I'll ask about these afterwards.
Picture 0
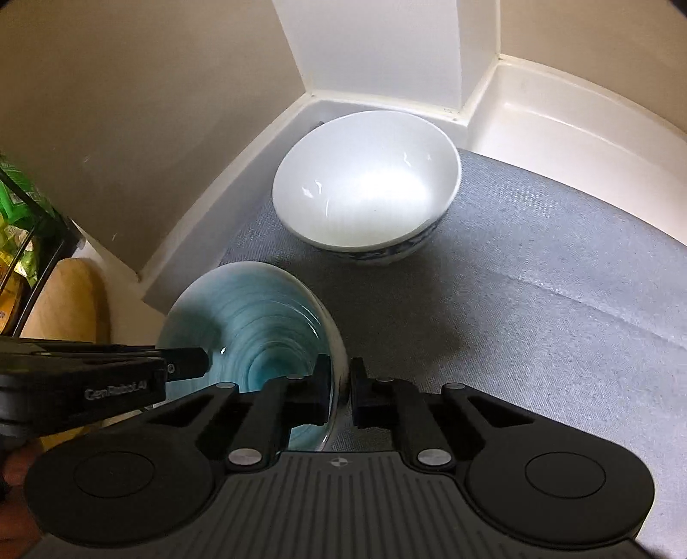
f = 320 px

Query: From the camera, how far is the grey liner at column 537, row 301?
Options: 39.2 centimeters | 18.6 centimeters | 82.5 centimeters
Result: 18.6 centimeters
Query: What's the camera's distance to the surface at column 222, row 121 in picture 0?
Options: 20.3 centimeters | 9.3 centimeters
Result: 20.3 centimeters
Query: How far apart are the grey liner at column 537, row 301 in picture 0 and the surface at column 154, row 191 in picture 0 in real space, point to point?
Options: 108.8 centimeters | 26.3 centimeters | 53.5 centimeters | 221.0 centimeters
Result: 26.3 centimeters
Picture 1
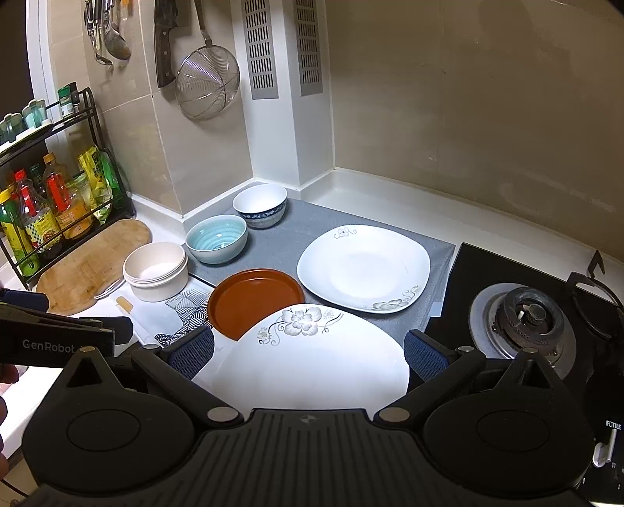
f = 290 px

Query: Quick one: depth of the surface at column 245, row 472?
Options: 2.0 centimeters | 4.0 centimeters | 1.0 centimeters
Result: 4.0 centimeters
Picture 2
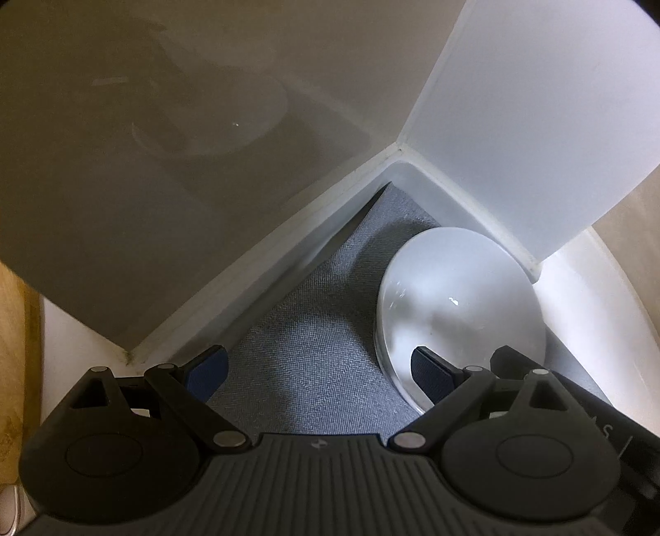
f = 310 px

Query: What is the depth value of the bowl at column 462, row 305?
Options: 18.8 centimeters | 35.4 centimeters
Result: 18.8 centimeters
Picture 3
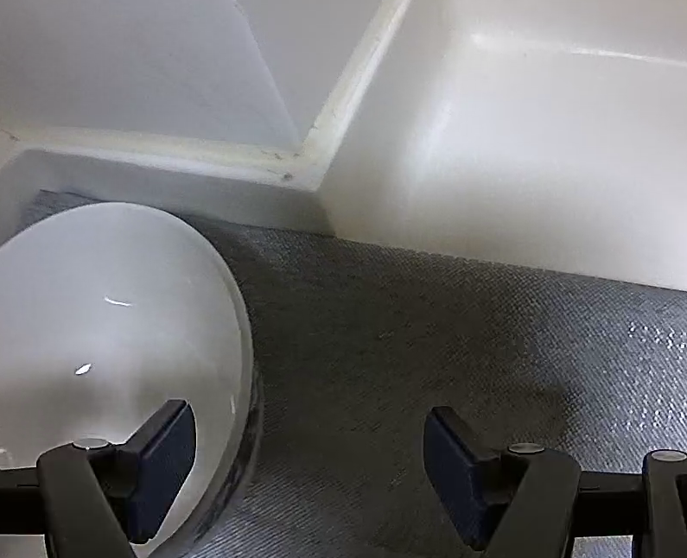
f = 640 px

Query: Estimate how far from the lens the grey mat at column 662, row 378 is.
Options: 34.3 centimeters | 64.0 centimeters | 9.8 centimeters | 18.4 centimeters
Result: 18.4 centimeters
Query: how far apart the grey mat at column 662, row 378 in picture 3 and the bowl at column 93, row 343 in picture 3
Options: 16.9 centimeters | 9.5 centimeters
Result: 16.9 centimeters
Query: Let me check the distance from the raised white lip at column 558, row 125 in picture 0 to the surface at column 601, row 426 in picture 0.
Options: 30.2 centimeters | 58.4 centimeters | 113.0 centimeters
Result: 30.2 centimeters
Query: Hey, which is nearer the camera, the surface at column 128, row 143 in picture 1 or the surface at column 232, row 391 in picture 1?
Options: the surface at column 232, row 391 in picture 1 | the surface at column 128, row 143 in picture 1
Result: the surface at column 232, row 391 in picture 1
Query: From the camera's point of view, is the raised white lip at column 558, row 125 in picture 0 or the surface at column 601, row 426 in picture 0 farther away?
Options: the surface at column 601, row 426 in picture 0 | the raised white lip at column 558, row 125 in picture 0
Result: the raised white lip at column 558, row 125 in picture 0
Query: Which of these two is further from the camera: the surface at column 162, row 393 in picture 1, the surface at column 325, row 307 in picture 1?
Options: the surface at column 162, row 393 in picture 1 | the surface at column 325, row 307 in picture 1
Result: the surface at column 325, row 307 in picture 1
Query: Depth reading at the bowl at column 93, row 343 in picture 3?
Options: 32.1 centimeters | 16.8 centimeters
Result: 16.8 centimeters
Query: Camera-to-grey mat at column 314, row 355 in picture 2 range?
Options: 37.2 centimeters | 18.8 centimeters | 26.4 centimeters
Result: 18.8 centimeters
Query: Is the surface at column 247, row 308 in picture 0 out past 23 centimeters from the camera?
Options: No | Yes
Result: No
